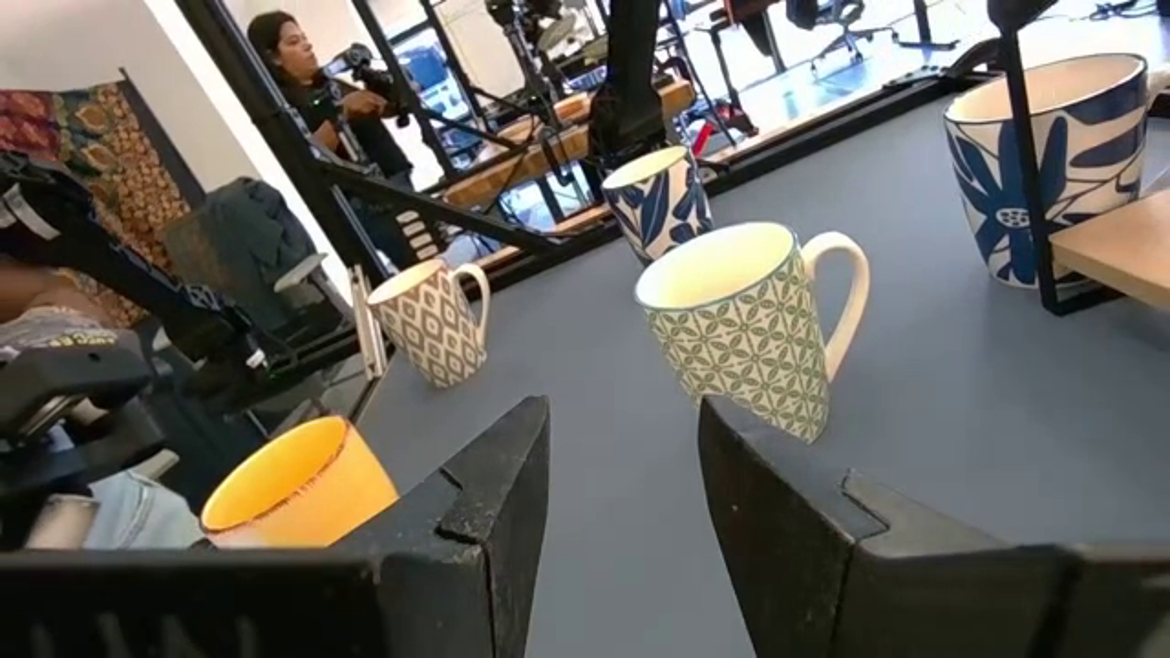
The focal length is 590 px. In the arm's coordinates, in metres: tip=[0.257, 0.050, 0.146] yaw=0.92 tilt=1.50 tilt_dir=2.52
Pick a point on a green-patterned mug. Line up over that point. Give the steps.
Green-patterned mug: pixel (750, 329)
Going straight down, the gripper lands: below the picture
Gap right in the picture ≈ 0.039 m
Gap up in the picture ≈ 0.154 m
Picture right, in the arm's axes = (cos(yaw), sin(yaw)) = (cos(0.92), sin(0.92)) = (0.606, 0.796)
Picture up, in the arm's axes = (-sin(yaw), cos(yaw)) = (-0.796, 0.606)
Move = gap right × picture right + gap up × picture up = 0.039 × (0.606, 0.796) + 0.154 × (-0.796, 0.606) = (-0.099, 0.124) m
New position = tip + move = (0.257, 0.050) + (-0.099, 0.124) = (0.158, 0.174) m
Distance to move = √((-0.099)² + 0.124²) = 0.159 m
Lined up to begin with (within 0.02 m)? 0.159 ≥ 0.02, so no
